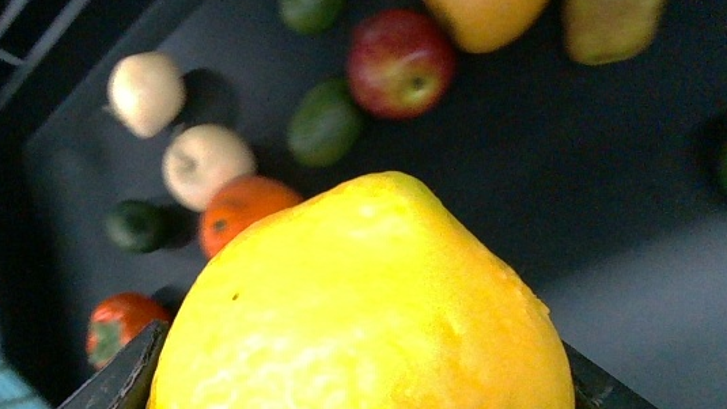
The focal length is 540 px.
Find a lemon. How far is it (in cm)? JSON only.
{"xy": [362, 364], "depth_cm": 6.3}
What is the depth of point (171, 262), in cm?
60.7
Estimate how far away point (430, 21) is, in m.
0.403
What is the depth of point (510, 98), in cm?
40.9
